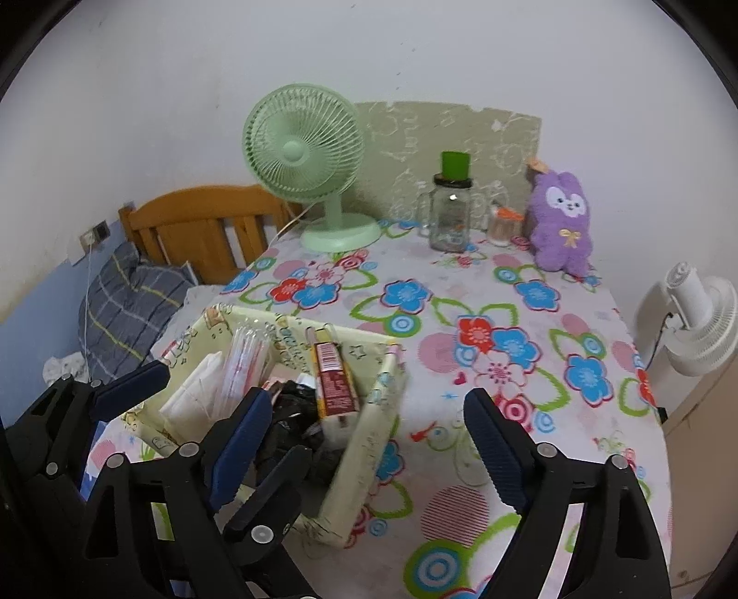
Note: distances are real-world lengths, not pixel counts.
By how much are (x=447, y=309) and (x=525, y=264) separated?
0.723 feet

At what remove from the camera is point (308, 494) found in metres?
0.198

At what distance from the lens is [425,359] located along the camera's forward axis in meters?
0.322

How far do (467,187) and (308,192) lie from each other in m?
0.271

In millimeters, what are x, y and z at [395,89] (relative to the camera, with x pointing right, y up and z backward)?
(60, 469, -449)

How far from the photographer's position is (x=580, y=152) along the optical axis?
398mm

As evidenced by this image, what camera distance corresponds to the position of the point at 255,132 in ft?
1.227

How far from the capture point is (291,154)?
14.92 inches

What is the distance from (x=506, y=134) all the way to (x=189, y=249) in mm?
1028

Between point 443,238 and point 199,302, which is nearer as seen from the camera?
point 443,238

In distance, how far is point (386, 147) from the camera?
0.542 m

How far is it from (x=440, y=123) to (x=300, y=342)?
1.715ft

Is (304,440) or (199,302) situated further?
(199,302)

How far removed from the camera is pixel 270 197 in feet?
2.151

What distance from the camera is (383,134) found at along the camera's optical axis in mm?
525

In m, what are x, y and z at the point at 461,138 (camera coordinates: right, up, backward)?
(0.198, 0.367, -0.483)

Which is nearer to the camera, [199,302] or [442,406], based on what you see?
[442,406]
